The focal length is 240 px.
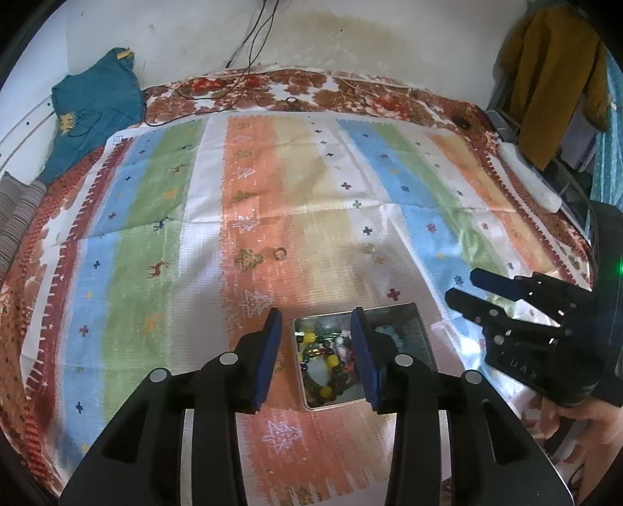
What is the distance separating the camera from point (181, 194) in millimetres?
370

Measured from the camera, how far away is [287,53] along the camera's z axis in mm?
677

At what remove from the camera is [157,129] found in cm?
50.1

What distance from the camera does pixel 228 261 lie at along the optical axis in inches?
12.41

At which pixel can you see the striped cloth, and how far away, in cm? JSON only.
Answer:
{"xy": [156, 218], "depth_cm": 33.2}

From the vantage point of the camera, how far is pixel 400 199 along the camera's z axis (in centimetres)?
44.8

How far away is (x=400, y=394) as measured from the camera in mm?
64

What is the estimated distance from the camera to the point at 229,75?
678 millimetres

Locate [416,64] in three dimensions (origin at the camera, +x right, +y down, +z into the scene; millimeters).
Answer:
(453, -868, 747)

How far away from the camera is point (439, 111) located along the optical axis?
2.645 ft

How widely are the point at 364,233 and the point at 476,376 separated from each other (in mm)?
329

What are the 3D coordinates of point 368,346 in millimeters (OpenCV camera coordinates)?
(21, 35, 88)

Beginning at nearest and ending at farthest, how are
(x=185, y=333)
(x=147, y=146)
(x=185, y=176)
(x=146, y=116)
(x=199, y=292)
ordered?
1. (x=185, y=333)
2. (x=199, y=292)
3. (x=185, y=176)
4. (x=147, y=146)
5. (x=146, y=116)

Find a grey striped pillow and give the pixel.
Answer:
[16,218]

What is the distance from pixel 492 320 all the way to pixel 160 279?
1.199 feet

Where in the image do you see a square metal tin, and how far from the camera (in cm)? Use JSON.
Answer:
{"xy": [413, 311], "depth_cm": 24.8}

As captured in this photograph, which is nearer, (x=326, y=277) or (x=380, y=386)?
(x=380, y=386)

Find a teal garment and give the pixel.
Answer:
[97, 113]

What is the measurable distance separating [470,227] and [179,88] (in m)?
1.029

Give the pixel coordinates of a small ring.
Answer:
(279, 254)

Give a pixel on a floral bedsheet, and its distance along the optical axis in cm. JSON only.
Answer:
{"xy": [312, 88], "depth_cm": 70.8}

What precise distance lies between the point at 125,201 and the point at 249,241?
0.284 meters

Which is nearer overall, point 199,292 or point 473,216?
point 199,292
